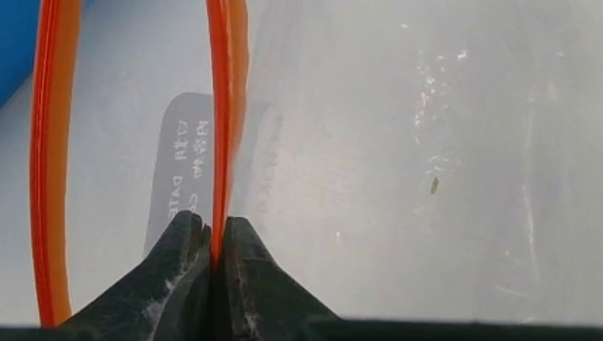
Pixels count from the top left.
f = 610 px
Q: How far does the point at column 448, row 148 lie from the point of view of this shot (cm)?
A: 34.5 centimetres
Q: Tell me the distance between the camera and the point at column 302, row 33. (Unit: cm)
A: 38.0 centimetres
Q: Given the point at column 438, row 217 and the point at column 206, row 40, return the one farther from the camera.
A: the point at column 206, row 40
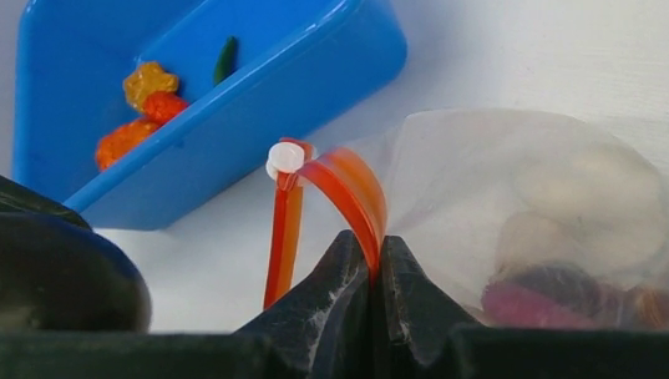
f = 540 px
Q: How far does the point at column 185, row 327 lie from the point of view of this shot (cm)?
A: 51.6 centimetres
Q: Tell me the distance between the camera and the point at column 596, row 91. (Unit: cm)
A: 34.6 centimetres
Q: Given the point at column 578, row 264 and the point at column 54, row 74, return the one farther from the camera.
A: the point at column 54, row 74
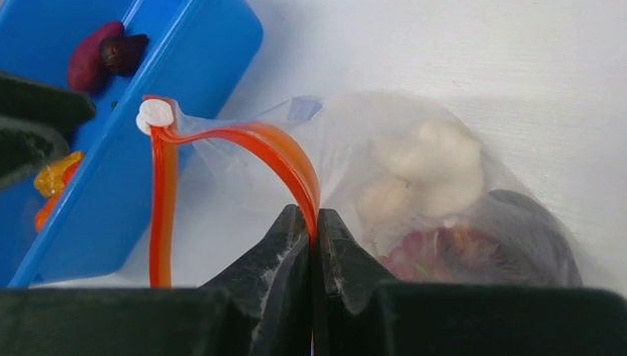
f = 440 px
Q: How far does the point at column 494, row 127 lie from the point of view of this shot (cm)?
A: 34.2 centimetres
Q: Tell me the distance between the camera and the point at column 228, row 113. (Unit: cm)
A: 47.2 centimetres
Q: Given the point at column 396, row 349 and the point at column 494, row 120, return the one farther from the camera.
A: the point at column 494, row 120
